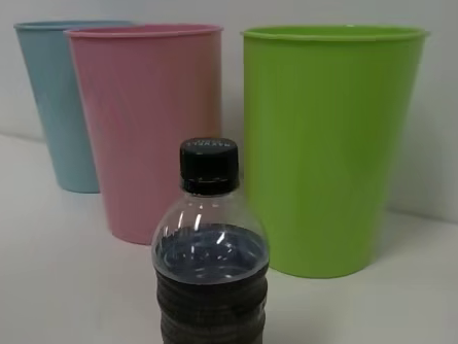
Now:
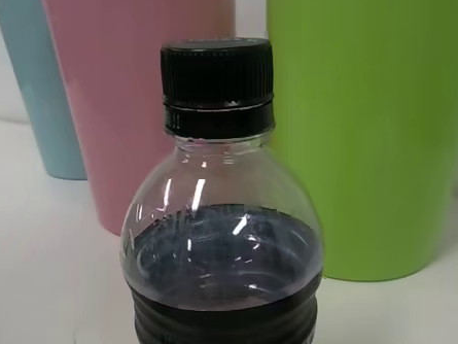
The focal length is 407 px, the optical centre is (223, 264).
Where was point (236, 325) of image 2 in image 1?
[218, 293]
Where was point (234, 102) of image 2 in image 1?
[218, 178]
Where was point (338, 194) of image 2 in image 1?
[295, 212]
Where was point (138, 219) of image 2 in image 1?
[165, 235]
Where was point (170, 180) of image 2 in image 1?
[182, 213]
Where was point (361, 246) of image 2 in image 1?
[314, 251]
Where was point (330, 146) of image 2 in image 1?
[289, 178]
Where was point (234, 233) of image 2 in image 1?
[217, 242]
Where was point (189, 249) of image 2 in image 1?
[193, 251]
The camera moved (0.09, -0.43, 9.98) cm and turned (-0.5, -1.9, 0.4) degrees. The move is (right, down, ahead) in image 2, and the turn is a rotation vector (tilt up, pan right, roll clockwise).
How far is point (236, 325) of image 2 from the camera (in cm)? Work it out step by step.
Same point in image 1: (218, 293)
Lens distortion: small
With the camera's turn undone = (218, 293) rotated by (0.5, 1.9, -0.4) degrees = (232, 289)
Parallax in y = 289 − 325 = -36 px
Pixels from centre = 289 − 264 = 25 px
Depth = (focal length × move down − pixels from centre × move ahead) ÷ parallax = (407 × (-0.43) − 25 × 9.98) ÷ (-36) = (-175.01 − 249.5) ÷ (-36) = -424.51 ÷ (-36) = 11.8 cm
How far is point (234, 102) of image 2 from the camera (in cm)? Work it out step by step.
Same point in image 1: (218, 178)
Lens distortion: small
With the camera's turn undone = (218, 178) rotated by (0.5, 1.9, -0.4) degrees = (231, 174)
Parallax in y = 174 − 102 = 72 px
Pixels from centre = 174 − 264 = -90 px
Depth = (focal length × move down − pixels from centre × move ahead) ÷ parallax = (407 × (-0.43) − (-90) × 9.98) ÷ 72 = (-175.01 − (-898.2)) ÷ 72 = 723.19 ÷ 72 = 10.0 cm
